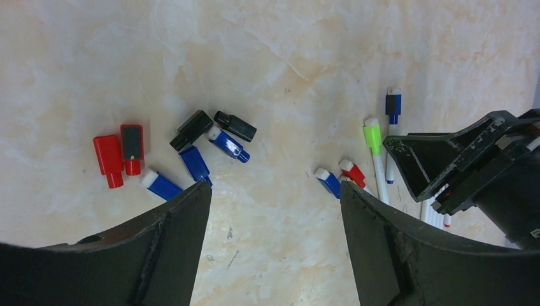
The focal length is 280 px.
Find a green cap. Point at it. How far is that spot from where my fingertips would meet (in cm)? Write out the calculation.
Where the fingertips would meet: pixel (274, 189), depth ≈ 14.9 cm
Green cap: pixel (372, 129), depth ≈ 28.9 cm
Ahead = object depth - fingertip depth = 28.9 - 14.9 = 14.0 cm
Right of the fingertips ≈ 10.3 cm
Down from the fingertips ≈ -4.5 cm
Straight-line distance = √(ahead² + right² + down²) = √(14.0² + 10.3² + (-4.5)²) = 18.0 cm
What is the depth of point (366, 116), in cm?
29.7
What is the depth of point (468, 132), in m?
0.215
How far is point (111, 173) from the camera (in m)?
0.174
